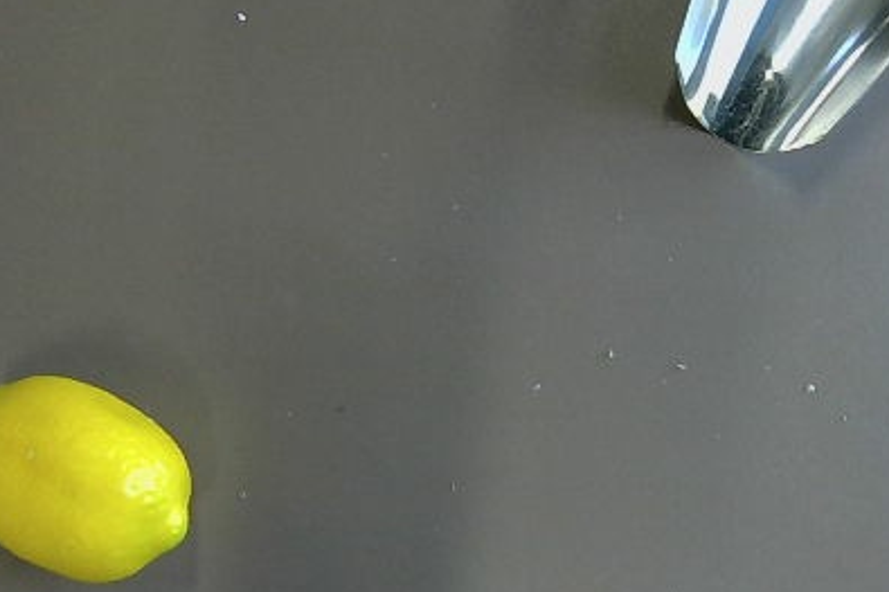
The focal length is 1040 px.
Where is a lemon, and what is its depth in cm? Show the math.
Location: (70, 476)
Edge pixels: (35, 564), (107, 394)
Apparent size = √((107 − 35)² + (564 − 394)²) = 185 px
Real size ≈ 6.2 cm
Distance = focal length × real size / apparent size = 1040 × 6.2 / 185 = 34.9 cm
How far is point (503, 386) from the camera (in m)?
0.406
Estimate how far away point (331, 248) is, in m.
0.412
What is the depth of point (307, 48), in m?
0.419
